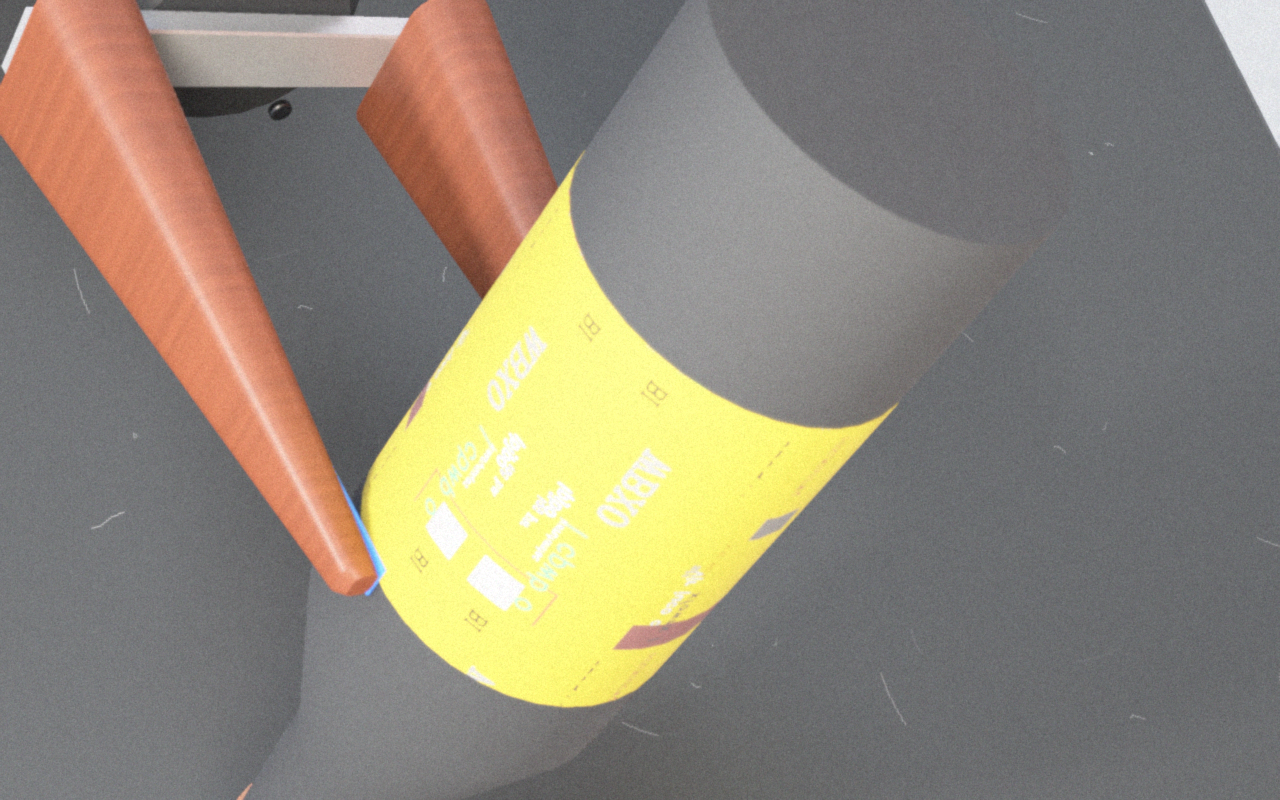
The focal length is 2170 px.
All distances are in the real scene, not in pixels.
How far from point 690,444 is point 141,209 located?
0.380 feet

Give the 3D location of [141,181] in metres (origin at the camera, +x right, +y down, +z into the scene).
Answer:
(-0.084, -0.037, 0.367)

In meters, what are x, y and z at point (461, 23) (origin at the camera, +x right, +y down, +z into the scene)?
(-0.035, -0.075, 0.431)

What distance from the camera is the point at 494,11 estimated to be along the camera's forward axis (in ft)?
1.908

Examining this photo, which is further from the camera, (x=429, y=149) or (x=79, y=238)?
(x=429, y=149)

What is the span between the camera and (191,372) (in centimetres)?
36.6

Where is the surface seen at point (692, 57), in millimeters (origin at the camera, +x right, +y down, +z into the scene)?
(7, -46, 288)

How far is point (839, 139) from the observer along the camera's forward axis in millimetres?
282

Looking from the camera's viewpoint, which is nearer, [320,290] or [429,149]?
[429,149]

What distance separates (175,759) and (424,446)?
0.182m

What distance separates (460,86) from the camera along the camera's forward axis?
16.71 inches

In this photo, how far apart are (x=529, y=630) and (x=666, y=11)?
0.282 m

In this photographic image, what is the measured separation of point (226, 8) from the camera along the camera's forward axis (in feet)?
1.357

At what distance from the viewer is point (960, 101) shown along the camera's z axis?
12.00 inches

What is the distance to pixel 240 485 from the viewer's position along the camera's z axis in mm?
521

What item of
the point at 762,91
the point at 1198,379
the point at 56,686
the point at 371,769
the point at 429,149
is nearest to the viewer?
the point at 762,91

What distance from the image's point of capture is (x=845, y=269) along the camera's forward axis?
284 millimetres

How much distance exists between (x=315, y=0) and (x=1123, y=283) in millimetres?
229

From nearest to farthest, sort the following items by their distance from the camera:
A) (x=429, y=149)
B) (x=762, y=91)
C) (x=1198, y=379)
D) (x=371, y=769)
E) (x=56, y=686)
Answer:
(x=762, y=91) < (x=371, y=769) < (x=429, y=149) < (x=56, y=686) < (x=1198, y=379)

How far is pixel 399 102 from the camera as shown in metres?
0.438

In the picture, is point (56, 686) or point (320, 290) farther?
point (320, 290)

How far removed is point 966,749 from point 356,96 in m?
0.231

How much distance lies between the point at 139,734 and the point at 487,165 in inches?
6.54
